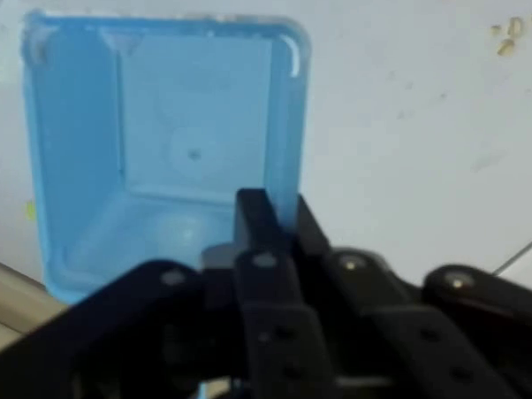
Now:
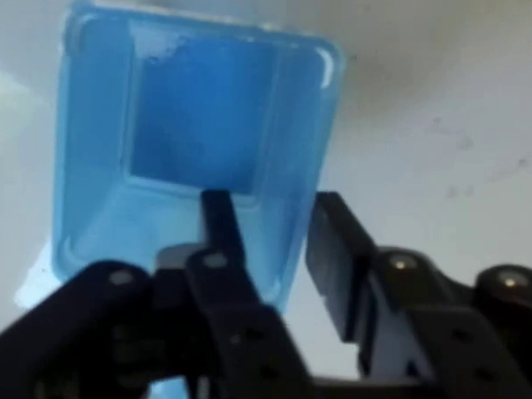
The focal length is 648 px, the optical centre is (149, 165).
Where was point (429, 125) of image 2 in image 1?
[387, 75]
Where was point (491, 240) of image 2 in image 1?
[425, 143]
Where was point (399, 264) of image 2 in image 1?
on the gripper
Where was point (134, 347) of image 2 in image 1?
on the gripper
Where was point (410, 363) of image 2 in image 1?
on the gripper
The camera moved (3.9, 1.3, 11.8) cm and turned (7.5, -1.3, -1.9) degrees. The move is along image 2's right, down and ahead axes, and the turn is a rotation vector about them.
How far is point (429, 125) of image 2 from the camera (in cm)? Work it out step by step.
In image 1: (387, 75)
Lens distortion: small
With the camera's turn undone = (387, 75) rotated by (-7.5, 1.3, 1.9) degrees = (403, 168)
Parallax in y = 168 - 125 = 43 px
Pixels from centre = 168 - 165 = 3 px
Depth = (focal length * move down - pixels from centre * move ahead) / parallax = (648 * 1.3 - 3 * 11.8) / 43 = (842.4 - 35.4) / 43 = 807 / 43 = 18.8 cm
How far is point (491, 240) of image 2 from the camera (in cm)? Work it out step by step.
In image 1: (425, 143)
Lens distortion: small
With the camera's turn undone = (425, 143) rotated by (-7.5, 1.3, 1.9) degrees = (443, 238)
Parallax in x = 443 - 491 = -48 px
Pixels from centre = 443 - 149 = 294 px
Depth = (focal length * move right - pixels from centre * move ahead) / parallax = (648 * 3.9 - 294 * 11.8) / (-48) = (2527.2 - 3469.2) / (-48) = -942 / (-48) = 19.6 cm
